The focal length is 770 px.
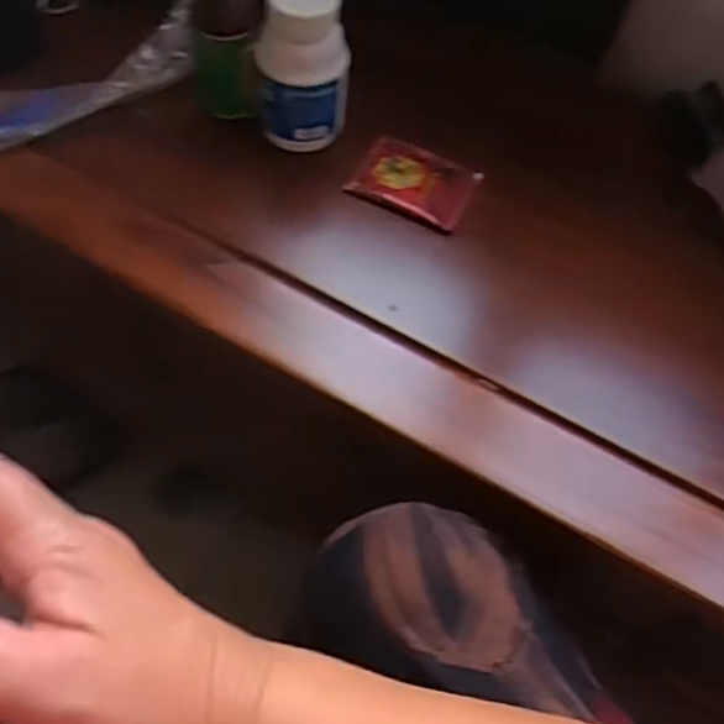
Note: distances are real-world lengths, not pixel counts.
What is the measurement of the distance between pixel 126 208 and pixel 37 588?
388mm

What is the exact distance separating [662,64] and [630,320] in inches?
8.86

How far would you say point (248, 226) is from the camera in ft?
2.275

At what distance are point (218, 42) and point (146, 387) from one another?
42.7 cm

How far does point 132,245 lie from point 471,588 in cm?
35.1

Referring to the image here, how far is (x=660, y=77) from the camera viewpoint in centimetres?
66.1

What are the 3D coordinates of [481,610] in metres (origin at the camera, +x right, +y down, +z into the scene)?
(0.060, 0.126, 0.389)

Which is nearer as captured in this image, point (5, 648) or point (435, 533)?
point (5, 648)

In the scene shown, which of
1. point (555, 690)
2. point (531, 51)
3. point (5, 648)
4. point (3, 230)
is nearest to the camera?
point (5, 648)

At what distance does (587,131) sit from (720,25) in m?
0.132

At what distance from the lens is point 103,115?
2.047 feet

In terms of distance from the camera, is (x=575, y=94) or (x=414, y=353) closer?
(x=414, y=353)

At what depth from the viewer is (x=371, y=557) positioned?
40.5cm

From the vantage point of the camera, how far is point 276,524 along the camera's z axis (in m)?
0.864

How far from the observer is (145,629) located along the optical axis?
243 mm

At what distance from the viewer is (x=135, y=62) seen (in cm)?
64.0

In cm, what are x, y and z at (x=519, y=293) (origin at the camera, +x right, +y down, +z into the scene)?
(16.3, -7.1, 79.9)

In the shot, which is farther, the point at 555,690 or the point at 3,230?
the point at 3,230

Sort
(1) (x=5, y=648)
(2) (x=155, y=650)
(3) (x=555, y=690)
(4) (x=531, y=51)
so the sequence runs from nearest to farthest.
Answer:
1. (1) (x=5, y=648)
2. (2) (x=155, y=650)
3. (3) (x=555, y=690)
4. (4) (x=531, y=51)

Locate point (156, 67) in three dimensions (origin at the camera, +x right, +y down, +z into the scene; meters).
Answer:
(-0.170, -0.244, 0.639)

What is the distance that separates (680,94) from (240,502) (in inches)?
23.85

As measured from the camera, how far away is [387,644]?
38.8 centimetres

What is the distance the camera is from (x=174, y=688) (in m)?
0.239
